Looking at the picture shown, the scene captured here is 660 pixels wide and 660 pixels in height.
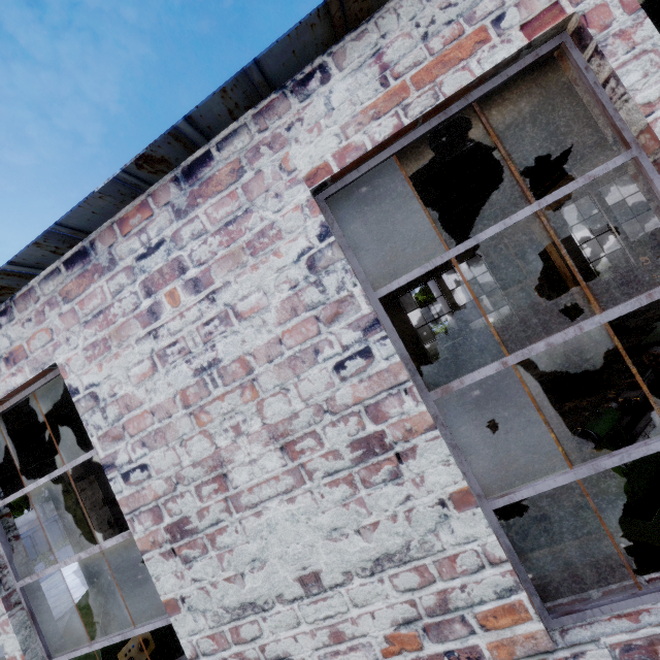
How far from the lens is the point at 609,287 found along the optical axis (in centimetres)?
1223

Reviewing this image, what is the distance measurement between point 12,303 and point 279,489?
111 inches

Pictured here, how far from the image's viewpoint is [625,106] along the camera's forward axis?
1812mm

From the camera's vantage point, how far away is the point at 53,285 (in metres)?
2.77

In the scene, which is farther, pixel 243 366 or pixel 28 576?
pixel 28 576

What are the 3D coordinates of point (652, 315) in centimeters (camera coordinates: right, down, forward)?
(924, -43, 946)

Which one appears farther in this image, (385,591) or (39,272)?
(39,272)

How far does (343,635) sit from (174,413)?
1958 mm

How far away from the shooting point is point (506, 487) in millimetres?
5148

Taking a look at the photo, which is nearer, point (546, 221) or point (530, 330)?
point (546, 221)

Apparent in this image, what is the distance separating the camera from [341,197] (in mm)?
3451

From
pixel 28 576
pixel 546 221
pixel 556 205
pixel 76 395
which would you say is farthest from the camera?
pixel 546 221

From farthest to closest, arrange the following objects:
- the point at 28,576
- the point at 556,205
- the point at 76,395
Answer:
the point at 556,205
the point at 28,576
the point at 76,395

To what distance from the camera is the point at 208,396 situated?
96.2 inches

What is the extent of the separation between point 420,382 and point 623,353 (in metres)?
8.70

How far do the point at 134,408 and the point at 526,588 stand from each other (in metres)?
3.01

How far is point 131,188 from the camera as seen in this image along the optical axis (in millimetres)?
2414

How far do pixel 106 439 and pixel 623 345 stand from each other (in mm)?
10892

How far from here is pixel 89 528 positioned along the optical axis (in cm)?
1186

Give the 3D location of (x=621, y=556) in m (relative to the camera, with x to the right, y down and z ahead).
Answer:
(2.96, 2.30, 3.35)

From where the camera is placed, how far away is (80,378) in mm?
2732

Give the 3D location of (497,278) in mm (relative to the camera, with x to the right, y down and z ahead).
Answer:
(6673, -2033, 13141)

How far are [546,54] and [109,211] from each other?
3.11 meters
